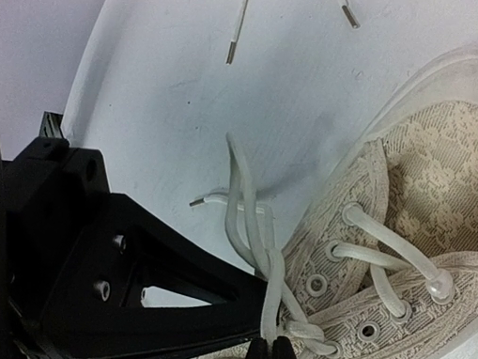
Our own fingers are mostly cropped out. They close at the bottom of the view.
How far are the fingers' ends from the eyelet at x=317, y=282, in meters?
0.034 meters
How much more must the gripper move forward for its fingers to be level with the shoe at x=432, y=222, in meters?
0.037 meters
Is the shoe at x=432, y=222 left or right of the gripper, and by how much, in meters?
0.061 meters right
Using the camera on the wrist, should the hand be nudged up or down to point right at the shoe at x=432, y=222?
Up
